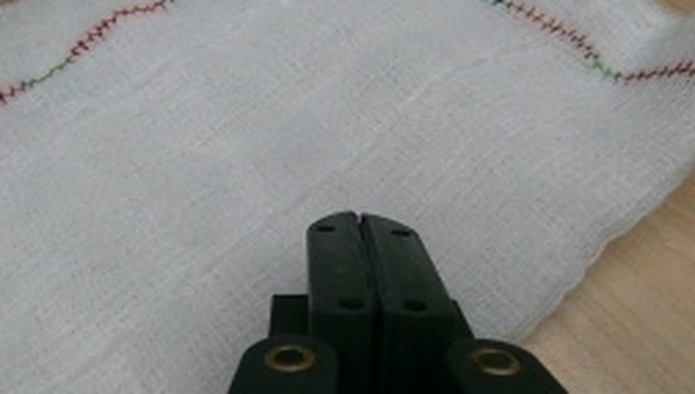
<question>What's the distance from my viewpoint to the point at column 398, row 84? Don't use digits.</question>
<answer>Fourteen centimetres</answer>
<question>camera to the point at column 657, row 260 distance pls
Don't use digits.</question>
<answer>Twelve centimetres</answer>
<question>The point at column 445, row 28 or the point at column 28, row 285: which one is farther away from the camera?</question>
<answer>The point at column 445, row 28</answer>
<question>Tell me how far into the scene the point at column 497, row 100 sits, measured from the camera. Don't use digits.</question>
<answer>Fourteen centimetres</answer>
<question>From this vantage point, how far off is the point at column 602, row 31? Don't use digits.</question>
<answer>Fifteen centimetres</answer>
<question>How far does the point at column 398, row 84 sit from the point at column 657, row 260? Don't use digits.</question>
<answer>Seven centimetres</answer>
